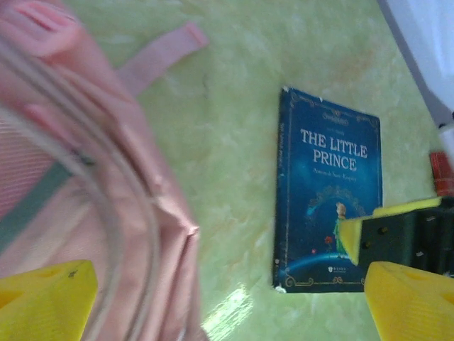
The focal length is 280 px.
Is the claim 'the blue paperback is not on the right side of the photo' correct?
No
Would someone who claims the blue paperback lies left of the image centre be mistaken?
Yes
